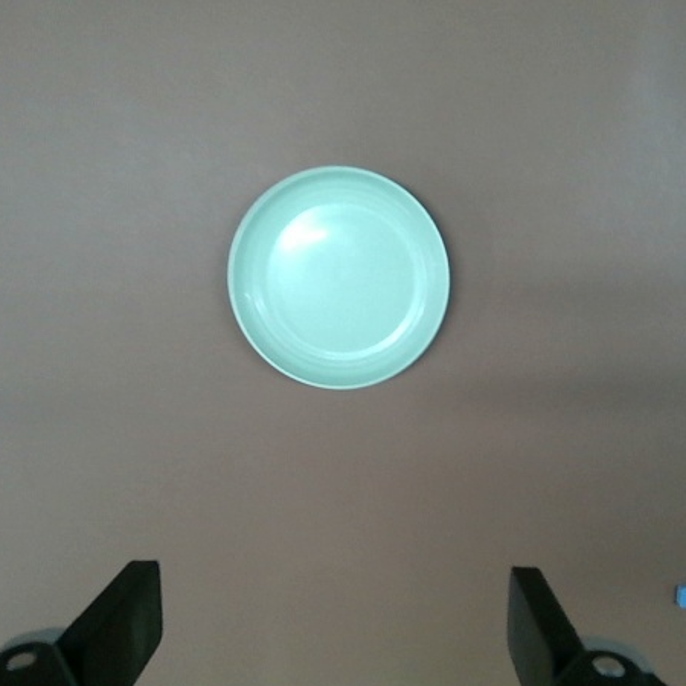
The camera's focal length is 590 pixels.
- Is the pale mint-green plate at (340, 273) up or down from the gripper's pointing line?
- Up
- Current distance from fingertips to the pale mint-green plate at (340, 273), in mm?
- About 417 millimetres
